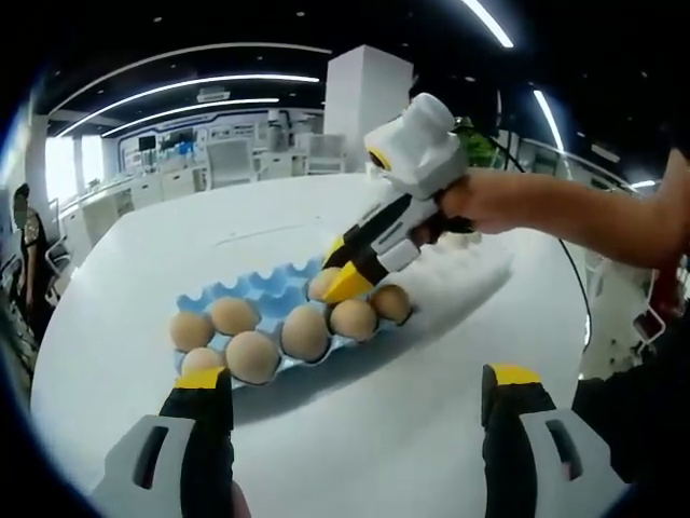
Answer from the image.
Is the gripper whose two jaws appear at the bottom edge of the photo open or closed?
It is open
What is the Euclidean distance between the bench located at (356,431) and point (243,162)? Roughly is fine.
202 centimetres
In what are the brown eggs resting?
A light blue egg tray
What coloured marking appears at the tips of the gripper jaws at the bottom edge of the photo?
Yellow tips
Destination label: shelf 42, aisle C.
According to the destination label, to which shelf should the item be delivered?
The item should be delivered to shelf 42.
Is it the bench located at (356,431) or point (244,112) that's closer to the camera?
The bench located at (356,431)
